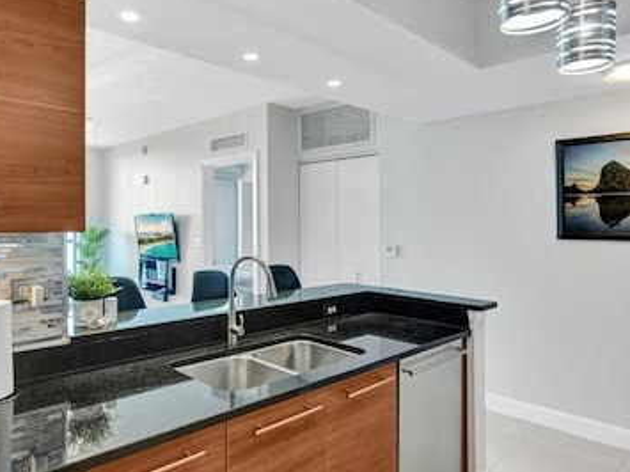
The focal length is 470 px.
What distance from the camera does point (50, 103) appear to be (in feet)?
4.51

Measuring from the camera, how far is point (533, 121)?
376cm

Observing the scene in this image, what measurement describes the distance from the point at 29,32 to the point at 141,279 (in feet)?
19.6

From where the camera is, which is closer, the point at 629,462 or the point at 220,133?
the point at 629,462

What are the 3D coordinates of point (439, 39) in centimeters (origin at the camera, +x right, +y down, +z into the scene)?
(63, -103, 254)

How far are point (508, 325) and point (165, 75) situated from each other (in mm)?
3569

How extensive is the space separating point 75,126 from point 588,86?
10.5 feet

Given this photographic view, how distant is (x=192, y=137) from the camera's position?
238 inches

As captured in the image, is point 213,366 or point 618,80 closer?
point 213,366

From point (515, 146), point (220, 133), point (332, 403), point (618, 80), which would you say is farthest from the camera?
point (220, 133)

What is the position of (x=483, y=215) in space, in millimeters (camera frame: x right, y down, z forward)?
(1343, -172, 4033)

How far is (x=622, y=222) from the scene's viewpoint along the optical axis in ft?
11.2

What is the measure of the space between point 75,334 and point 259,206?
11.9ft

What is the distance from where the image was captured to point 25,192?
133cm

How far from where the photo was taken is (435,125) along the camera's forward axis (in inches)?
168

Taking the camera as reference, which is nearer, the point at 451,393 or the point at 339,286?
the point at 451,393

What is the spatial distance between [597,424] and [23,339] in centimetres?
371

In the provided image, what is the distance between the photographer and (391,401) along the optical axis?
2.12 m

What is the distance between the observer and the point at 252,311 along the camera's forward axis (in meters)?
2.31

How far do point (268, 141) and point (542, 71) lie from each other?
291cm

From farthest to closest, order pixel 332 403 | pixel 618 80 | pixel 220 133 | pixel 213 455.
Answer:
pixel 220 133 → pixel 618 80 → pixel 332 403 → pixel 213 455

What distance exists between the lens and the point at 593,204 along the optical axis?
3.52m

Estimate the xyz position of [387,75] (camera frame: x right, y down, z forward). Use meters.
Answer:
(0.43, -1.00, 2.96)
